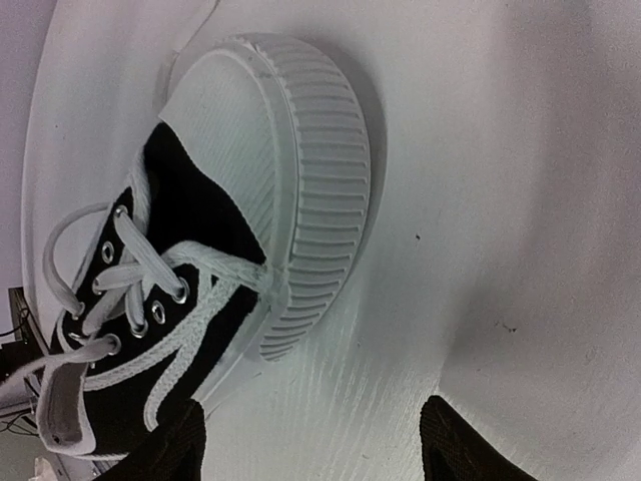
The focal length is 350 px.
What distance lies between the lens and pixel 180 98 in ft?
0.36

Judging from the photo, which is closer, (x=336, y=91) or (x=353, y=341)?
(x=336, y=91)

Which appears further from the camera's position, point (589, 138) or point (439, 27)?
point (439, 27)

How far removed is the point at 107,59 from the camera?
241mm

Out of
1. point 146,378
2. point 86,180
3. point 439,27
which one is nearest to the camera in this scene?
point 439,27

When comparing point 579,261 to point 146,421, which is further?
point 146,421

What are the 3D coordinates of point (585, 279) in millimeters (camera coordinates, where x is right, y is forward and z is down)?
(79, 78, 11)

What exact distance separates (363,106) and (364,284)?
0.06 m

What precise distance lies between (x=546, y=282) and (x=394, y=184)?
0.06 m

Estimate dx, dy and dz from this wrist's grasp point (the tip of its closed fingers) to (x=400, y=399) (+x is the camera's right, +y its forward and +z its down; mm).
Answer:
(29, 19, 6)

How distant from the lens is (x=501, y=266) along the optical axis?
9.3 cm

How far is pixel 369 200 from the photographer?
0.12m

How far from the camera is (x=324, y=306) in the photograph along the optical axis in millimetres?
116

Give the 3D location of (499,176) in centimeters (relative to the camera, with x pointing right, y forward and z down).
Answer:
(5.5, 9.1, -1.9)

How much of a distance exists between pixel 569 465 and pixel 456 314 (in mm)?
72

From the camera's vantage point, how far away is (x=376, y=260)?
0.12m

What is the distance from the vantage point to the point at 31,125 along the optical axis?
46.9 cm

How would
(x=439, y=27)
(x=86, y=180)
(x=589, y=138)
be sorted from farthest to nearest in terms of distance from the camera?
(x=86, y=180)
(x=439, y=27)
(x=589, y=138)

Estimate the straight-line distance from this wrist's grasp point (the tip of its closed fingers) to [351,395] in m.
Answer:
0.04

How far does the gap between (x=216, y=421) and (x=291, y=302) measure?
123 millimetres

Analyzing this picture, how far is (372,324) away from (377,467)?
2.52 inches

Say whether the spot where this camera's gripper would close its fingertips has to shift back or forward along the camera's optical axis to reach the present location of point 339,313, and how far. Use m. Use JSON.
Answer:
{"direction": "forward", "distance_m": 0.032}

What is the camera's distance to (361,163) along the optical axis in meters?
0.10

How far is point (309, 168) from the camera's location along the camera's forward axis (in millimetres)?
93

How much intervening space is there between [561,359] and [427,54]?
106mm

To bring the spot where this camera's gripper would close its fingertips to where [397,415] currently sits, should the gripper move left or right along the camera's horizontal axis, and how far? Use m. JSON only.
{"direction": "right", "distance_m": 0.029}

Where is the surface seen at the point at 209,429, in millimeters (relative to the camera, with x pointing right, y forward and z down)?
(-62, 181, 113)
